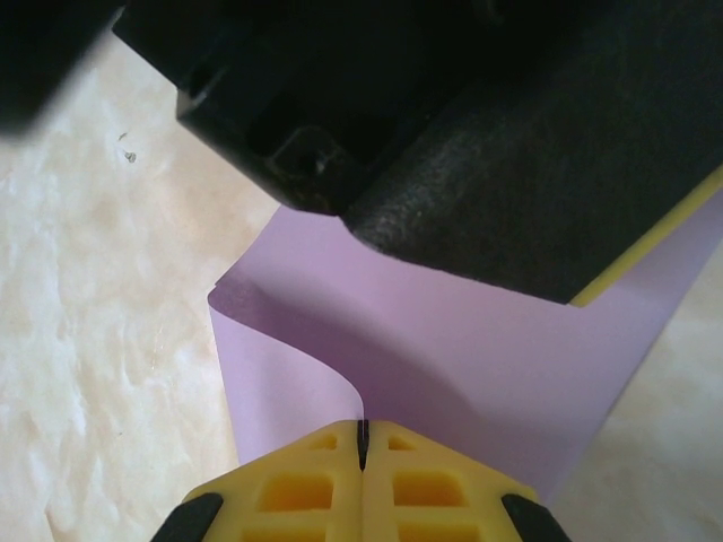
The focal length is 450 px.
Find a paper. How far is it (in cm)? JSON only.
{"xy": [508, 377], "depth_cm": 10.1}
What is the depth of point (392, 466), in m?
0.071
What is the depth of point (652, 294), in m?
0.095
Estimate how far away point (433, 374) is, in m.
0.107
